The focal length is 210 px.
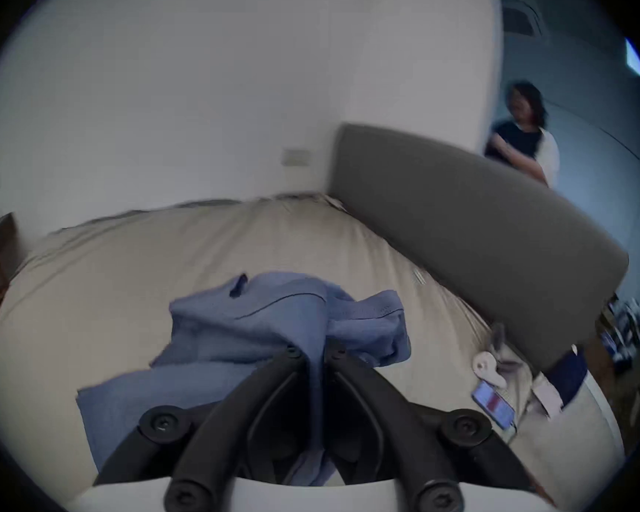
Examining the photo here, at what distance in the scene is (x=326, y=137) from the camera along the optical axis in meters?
1.143

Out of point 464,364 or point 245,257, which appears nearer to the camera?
point 464,364

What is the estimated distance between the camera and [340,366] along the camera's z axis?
82 millimetres

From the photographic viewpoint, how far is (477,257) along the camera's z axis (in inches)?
22.41

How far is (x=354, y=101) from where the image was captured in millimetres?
997

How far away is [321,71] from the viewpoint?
34.15 inches

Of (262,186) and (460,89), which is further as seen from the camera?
(262,186)

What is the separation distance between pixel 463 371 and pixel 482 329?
213 millimetres

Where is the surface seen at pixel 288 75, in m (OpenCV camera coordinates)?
(-0.161, -0.934, 0.817)

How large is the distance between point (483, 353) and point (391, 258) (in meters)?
0.502

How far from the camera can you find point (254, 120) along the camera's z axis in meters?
0.898

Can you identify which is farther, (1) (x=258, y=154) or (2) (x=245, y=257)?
(1) (x=258, y=154)

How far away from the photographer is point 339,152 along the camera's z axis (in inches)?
44.41

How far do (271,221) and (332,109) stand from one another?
77.7cm

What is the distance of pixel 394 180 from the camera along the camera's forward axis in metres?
0.830

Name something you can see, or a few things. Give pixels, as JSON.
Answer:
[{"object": "crumpled blue short-sleeved cotton shirt", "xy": [268, 334]}]

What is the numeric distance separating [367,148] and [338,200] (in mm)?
363

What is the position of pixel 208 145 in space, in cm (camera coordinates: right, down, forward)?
(-55.9, -55.0, 86.0)
